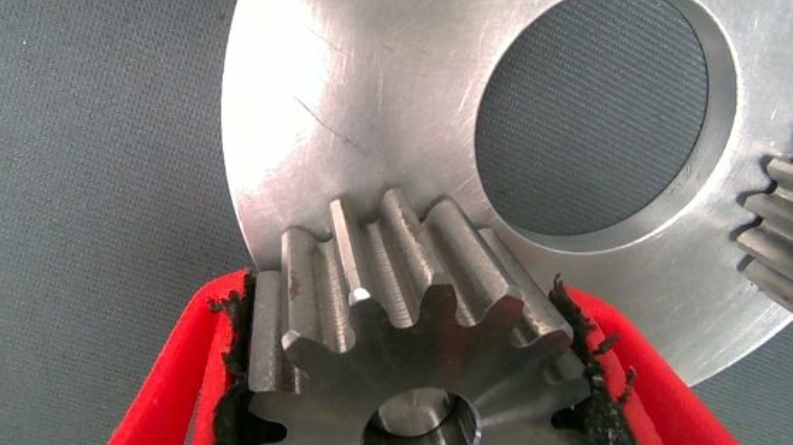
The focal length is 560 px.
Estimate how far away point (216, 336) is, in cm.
8.0
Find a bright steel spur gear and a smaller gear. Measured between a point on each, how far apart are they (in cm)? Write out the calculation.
Bright steel spur gear: pixel (416, 369), depth ~ 7.1 cm
Smaller gear: pixel (769, 241), depth ~ 10.8 cm
Gap in the image plane ~ 7.5 cm
Depth gap = 10.8 - 7.1 = 3.7 cm
Straight-line distance = sqrt(gap in the image plane**2 + depth gap**2) = sqrt(7.5**2 + 3.7**2) = 8.4 cm
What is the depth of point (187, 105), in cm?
9.8
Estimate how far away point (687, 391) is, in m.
0.068
